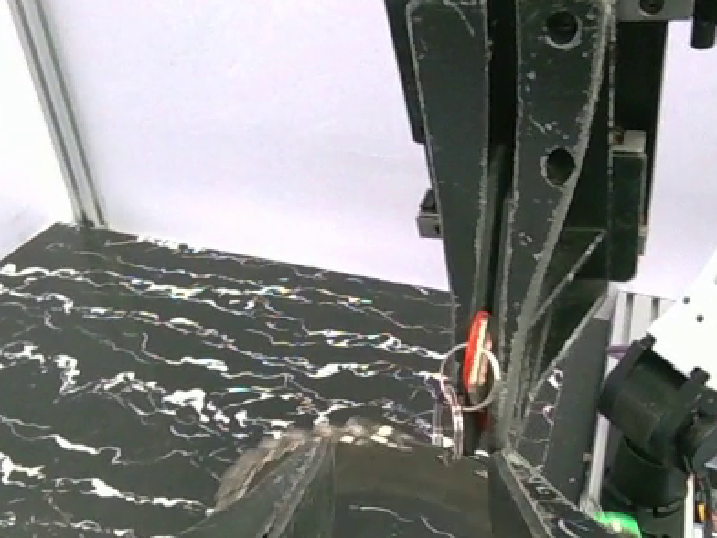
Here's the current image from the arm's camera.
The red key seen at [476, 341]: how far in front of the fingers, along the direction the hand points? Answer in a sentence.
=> Only counting the approach direction, the red key seen at [476, 341] is forward of the fingertip plane by 4.3cm.
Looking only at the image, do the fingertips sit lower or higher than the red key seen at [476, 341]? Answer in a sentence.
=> The fingertips are lower in the image.
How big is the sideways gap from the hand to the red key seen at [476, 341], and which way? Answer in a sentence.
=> The lateral shift required before the jaws line up with the red key seen at [476, 341] is 1.6cm right.
